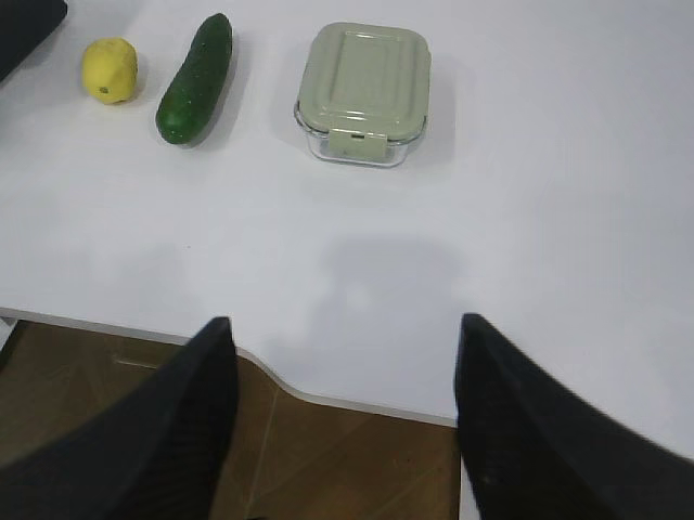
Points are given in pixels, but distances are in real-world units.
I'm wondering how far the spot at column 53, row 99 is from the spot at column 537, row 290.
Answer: about 449 millimeters
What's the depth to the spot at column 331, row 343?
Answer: about 366 millimeters
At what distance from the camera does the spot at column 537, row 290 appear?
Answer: about 398 millimeters
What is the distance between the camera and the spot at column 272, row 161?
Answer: about 457 millimeters
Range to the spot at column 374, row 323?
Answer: about 376 millimeters
